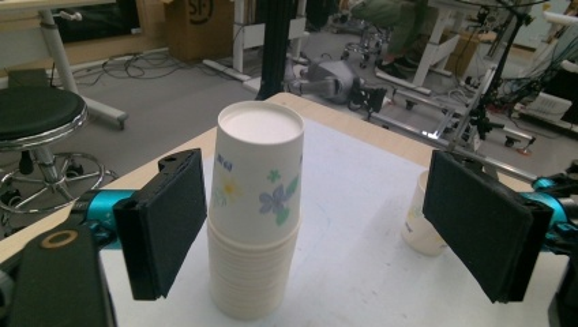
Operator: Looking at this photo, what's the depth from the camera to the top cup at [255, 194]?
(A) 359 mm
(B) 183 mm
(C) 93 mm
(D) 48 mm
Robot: (B) 183 mm
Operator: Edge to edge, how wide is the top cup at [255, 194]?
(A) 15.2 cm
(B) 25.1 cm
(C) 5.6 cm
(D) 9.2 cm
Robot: (C) 5.6 cm
